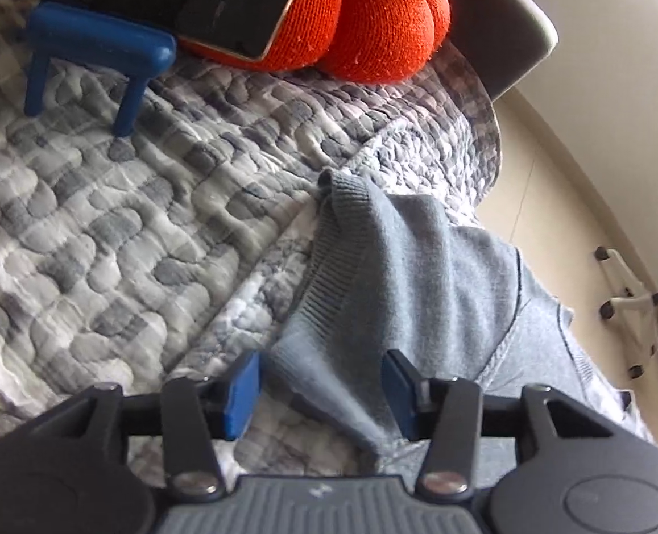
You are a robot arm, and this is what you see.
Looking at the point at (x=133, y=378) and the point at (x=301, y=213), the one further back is the point at (x=301, y=213).
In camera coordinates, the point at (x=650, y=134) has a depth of 1.492 metres.
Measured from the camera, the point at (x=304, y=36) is 0.231 metres away.
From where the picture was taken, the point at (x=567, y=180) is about 1.808 metres away.
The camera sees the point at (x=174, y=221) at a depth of 0.194 metres.
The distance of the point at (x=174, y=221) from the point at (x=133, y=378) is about 0.078 metres.
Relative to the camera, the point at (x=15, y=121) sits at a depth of 0.164 metres.
